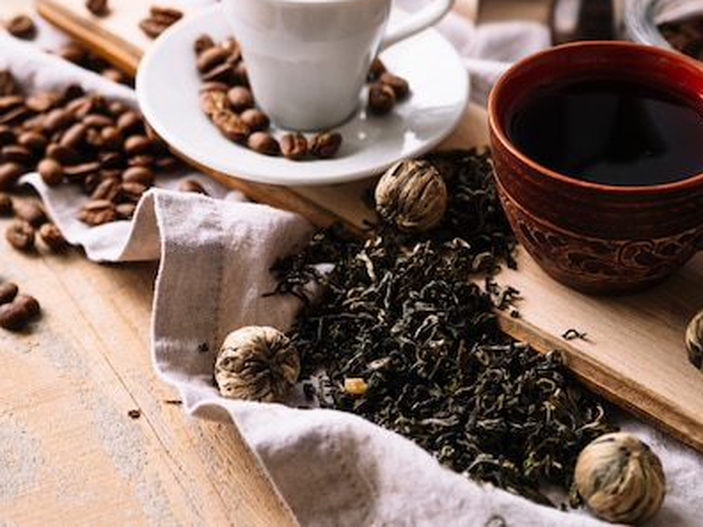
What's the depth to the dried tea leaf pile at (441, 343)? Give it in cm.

59.2 centimetres.

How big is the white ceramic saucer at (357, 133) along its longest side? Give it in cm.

11.6 centimetres.

